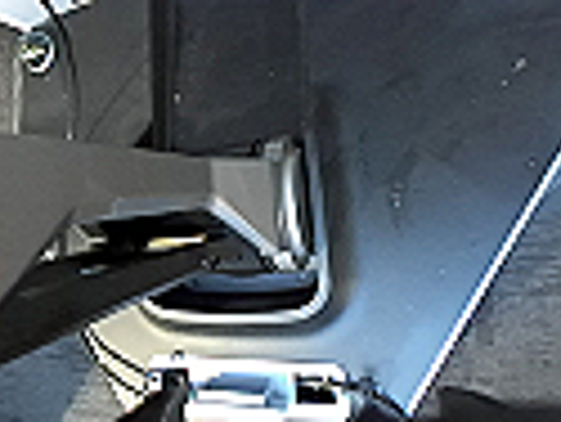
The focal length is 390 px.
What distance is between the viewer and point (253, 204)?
0.29 meters

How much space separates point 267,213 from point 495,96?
9.20 inches

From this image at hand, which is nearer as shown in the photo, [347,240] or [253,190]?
[253,190]

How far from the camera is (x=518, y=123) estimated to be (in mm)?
359

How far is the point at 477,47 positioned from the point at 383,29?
0.282 feet

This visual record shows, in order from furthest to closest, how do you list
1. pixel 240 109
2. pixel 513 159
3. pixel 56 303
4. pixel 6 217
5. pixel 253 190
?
pixel 240 109
pixel 513 159
pixel 253 190
pixel 56 303
pixel 6 217

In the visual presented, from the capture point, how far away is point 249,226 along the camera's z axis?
279 mm

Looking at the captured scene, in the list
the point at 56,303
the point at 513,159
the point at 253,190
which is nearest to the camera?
the point at 56,303

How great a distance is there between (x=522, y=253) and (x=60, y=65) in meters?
0.71

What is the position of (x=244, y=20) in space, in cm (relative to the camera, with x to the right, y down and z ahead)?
(-4.5, -23.4, 48.0)

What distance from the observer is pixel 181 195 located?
8.40 inches

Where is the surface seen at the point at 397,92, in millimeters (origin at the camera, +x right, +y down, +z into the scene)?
(111, -114, 388)

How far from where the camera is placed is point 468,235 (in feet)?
1.20

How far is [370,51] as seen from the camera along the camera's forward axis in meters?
0.40

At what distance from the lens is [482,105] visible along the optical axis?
367 millimetres

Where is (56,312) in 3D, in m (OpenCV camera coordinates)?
(-0.083, 0.037, 0.137)

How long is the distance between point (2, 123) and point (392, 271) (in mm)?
970

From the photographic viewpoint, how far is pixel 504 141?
362 millimetres

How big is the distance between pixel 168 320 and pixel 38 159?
345 mm

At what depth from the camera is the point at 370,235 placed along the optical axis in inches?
15.25

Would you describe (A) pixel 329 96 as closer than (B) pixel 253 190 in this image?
No

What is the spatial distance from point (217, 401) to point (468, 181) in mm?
325

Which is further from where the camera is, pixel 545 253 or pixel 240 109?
pixel 545 253
